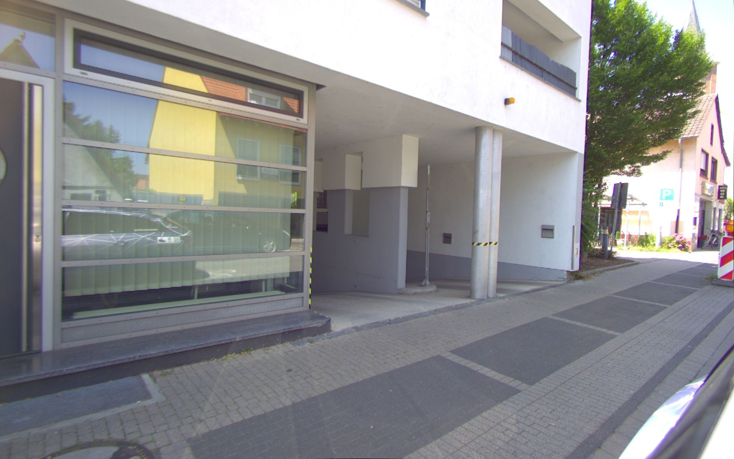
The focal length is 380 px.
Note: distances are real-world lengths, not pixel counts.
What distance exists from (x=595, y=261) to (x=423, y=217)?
5.53m

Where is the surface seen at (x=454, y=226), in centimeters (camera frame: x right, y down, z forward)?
(282, 3, 1160)

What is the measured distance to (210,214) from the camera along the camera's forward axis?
4.38 metres

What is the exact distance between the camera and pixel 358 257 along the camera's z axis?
896 centimetres

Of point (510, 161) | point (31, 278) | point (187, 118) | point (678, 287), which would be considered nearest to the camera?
point (31, 278)

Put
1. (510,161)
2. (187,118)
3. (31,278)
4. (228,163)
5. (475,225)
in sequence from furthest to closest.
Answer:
(510,161) > (475,225) > (228,163) > (187,118) > (31,278)

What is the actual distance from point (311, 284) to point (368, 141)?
13.9ft

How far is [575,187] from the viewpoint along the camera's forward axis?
8.95 metres

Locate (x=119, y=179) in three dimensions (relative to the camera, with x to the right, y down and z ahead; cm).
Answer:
(-237, -43, 372)

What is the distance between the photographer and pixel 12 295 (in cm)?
313

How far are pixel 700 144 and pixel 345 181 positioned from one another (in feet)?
64.0

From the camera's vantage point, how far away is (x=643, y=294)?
7.55 metres

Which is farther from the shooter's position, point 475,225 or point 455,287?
point 455,287

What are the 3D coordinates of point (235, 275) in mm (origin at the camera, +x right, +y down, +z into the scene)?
(-1533, 588, 4602)

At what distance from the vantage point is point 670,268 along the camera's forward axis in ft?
37.6

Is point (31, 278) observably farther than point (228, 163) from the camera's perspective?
No

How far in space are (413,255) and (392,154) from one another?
18.6 feet

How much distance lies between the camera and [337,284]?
9.64 meters

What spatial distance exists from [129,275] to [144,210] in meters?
0.66

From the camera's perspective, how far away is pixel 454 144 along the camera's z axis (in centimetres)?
869

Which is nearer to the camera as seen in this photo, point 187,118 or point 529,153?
point 187,118

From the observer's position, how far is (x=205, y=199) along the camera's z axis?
4.32 m

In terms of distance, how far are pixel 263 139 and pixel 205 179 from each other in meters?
0.89
